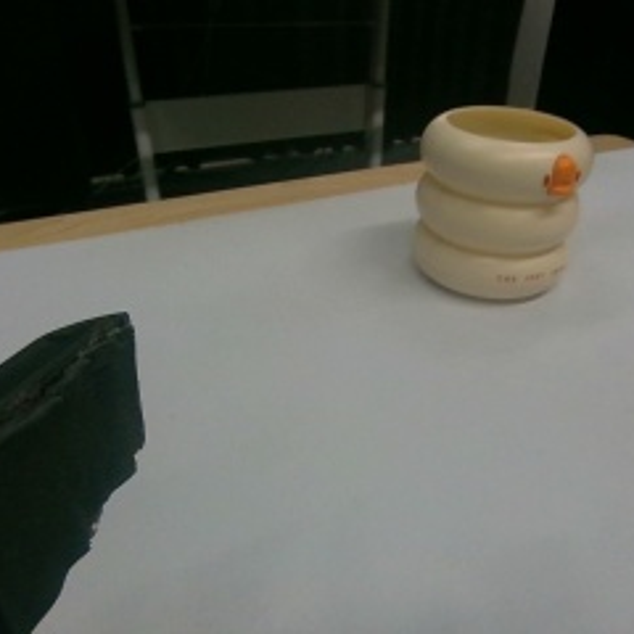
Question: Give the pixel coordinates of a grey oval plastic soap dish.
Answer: not visible

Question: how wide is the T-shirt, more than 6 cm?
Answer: not in view

